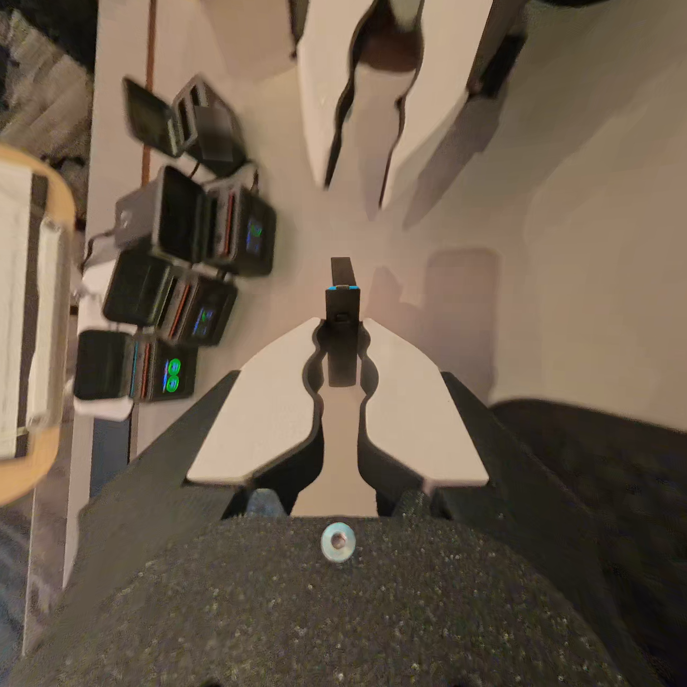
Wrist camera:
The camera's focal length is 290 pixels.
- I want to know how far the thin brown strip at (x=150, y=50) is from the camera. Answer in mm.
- 427 millimetres.
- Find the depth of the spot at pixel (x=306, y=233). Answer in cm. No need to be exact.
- 28 centimetres.
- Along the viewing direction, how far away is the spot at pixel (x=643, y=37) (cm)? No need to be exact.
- 17 centimetres.
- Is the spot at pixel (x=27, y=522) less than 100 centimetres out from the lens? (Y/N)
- N.
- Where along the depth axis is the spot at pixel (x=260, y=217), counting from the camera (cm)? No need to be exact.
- 28 centimetres.
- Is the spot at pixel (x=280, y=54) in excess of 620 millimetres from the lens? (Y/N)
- N.
